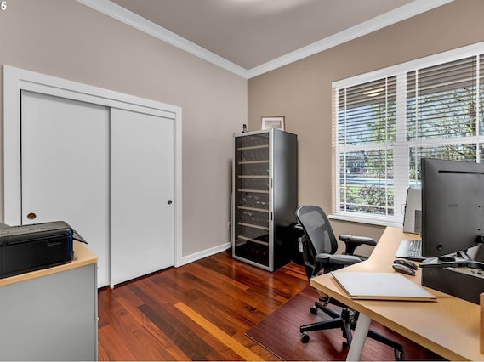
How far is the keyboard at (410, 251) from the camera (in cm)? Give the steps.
Opposite edges: (395, 257), (425, 257)
Real size ≈ 18.8 cm
Size in pixels = 425 − 395 = 30 px
Focal length ≈ 230 px
Depth = focal length × real size / size in pixels = 230 × 18.8 / 30 = 144.1 cm
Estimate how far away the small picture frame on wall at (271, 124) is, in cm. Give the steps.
Opposite edges: (261, 123), (284, 123)
Real size ≈ 34.8 cm
Size in pixels = 284 − 261 = 23 px
Depth = focal length × real size / size in pixels = 230 × 34.8 / 23 = 348.0 cm
